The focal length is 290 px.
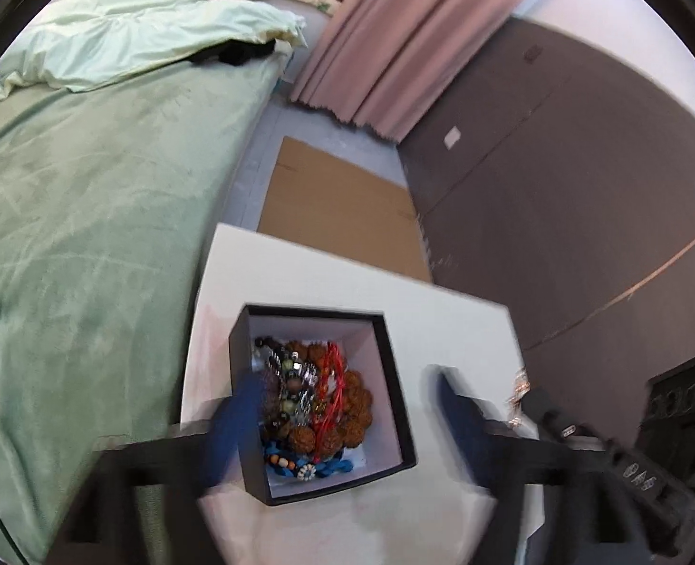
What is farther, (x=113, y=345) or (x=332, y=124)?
(x=332, y=124)

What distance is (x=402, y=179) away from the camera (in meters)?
1.49

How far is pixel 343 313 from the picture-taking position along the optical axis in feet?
0.67

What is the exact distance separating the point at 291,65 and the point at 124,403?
1579mm

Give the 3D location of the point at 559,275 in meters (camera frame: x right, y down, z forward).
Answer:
(0.590, -0.025, 0.659)

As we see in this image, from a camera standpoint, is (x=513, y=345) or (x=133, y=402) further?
(x=513, y=345)

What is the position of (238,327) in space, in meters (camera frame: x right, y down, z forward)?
(-0.069, 0.028, 0.176)

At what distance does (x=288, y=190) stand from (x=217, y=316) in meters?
0.88

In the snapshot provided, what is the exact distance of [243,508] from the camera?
0.469ft

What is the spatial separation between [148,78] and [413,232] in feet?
3.73

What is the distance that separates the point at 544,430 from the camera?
0.436 feet

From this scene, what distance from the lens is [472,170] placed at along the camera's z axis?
3.494 ft

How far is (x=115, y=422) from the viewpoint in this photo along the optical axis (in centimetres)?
12.9

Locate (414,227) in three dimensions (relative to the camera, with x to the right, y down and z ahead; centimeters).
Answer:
(30.2, -25.0, 128.1)

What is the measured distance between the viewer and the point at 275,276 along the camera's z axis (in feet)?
0.84

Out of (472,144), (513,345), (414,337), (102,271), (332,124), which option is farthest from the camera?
(332,124)

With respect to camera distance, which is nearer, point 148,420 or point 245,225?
point 148,420

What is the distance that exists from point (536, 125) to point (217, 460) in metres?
1.20

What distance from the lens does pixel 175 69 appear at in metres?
0.35

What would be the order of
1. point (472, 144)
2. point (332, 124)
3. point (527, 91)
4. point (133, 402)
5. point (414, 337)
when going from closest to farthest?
point (133, 402)
point (414, 337)
point (527, 91)
point (472, 144)
point (332, 124)

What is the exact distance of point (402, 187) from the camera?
4.738 feet

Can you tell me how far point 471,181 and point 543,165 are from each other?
335 mm

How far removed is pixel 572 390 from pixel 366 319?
0.68 meters
